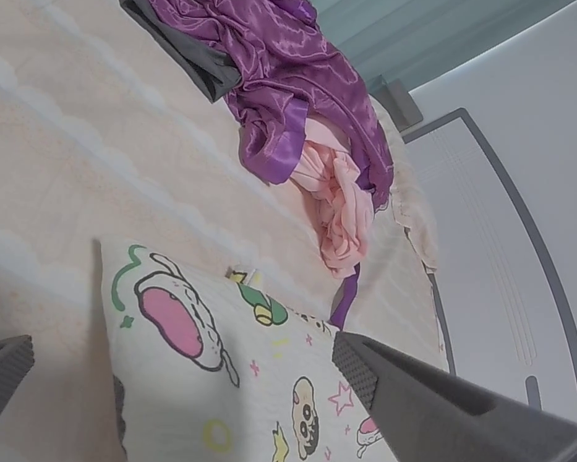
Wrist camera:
* **camera depth of pixel column 122, row 347:** 3.9 in.
* **pixel column 449, row 237 camera distance:** 52.5 in.
* **estimated 3D distance, pixel column 15, row 187 to pixel column 449, row 237:** 57.4 in.
